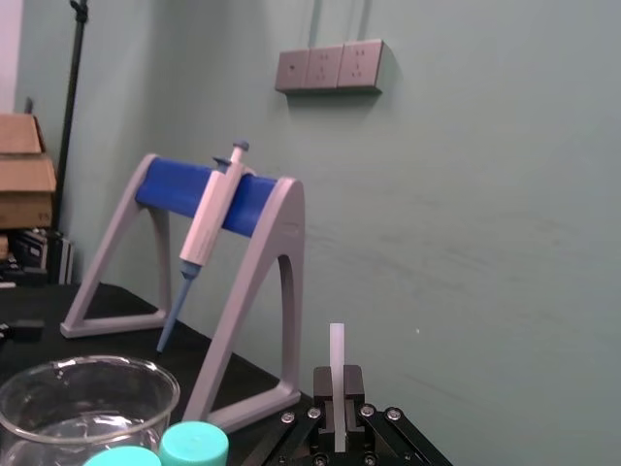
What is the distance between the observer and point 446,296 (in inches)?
26.29

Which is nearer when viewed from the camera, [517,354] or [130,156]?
[517,354]

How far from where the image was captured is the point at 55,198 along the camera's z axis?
1056mm

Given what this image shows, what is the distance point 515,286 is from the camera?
604mm

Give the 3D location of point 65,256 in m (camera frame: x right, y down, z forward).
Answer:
(-1.004, 0.071, 1.528)

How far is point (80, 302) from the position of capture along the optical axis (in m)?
0.531

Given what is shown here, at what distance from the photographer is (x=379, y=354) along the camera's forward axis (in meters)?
0.739

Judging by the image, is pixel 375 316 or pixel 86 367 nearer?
pixel 86 367

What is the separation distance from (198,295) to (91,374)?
0.833 m

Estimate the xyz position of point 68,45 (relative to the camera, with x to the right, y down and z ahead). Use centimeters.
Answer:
(-110.5, -87.2, 170.0)

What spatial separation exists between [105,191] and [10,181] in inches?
15.63

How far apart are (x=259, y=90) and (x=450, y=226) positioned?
0.586 m

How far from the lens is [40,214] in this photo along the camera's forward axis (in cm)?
159.0

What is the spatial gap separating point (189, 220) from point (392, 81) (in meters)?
0.682

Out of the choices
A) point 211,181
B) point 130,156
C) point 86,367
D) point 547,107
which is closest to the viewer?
point 86,367

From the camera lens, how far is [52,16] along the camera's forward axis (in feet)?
5.951

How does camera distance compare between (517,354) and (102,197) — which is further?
(102,197)

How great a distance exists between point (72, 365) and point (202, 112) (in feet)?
3.143

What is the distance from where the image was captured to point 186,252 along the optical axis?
1.329 ft

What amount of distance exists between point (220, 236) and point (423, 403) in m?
0.634

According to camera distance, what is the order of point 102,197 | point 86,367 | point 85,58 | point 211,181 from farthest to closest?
1. point 85,58
2. point 102,197
3. point 211,181
4. point 86,367

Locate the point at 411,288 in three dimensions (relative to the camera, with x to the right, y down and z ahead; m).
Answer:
(0.180, 0.092, 0.706)

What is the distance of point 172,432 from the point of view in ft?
0.648
